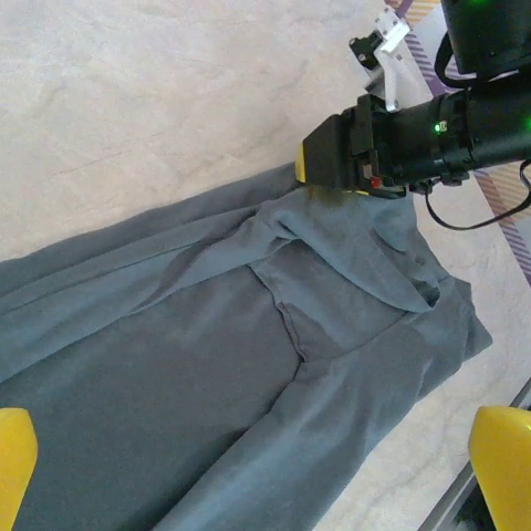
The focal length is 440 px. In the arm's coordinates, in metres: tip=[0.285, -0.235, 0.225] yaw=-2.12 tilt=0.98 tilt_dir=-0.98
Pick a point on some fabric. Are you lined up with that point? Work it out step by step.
Fabric: pixel (211, 354)
Where the gripper would land if it went straight down: (65, 445)
Offset right in the picture ≈ 0.091 m
Offset up in the picture ≈ 0.062 m
Picture right, in the arm's axes = (cos(yaw), sin(yaw)) = (cos(-2.12), sin(-2.12)) = (-0.522, -0.853)
Picture up, in the arm's axes = (-sin(yaw), cos(yaw)) = (0.853, -0.522)
Move = offset right · picture right + offset up · picture up = 0.091 · (-0.522, -0.853) + 0.062 · (0.853, -0.522) = (0.005, -0.110) m
New position = tip + move = (0.285, -0.235) + (0.005, -0.110) = (0.290, -0.345) m
Distance to move = √(0.005² + (-0.110)²) = 0.110 m
Lined up (within 0.02 m)? 0.110 ≥ 0.02, so no
